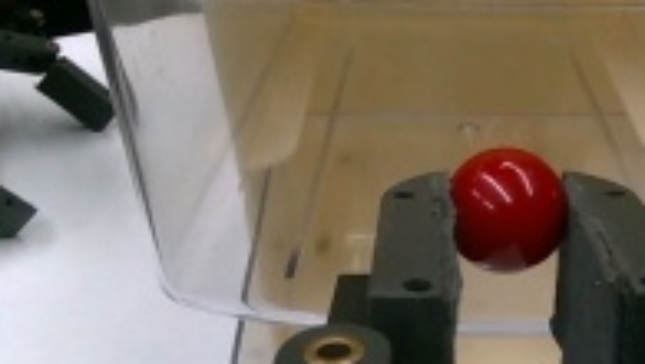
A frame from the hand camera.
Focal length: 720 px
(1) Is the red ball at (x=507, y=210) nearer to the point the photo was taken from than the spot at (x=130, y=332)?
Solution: Yep
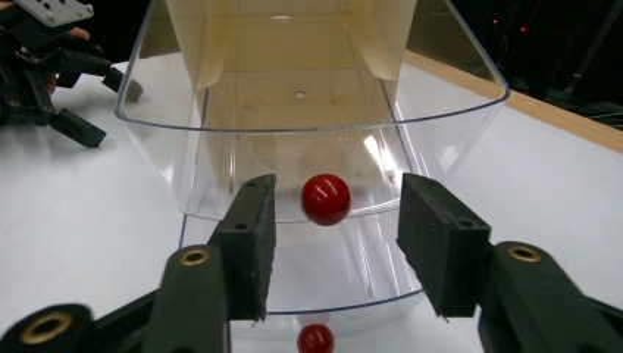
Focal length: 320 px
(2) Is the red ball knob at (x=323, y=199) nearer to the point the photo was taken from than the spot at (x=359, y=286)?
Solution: Yep
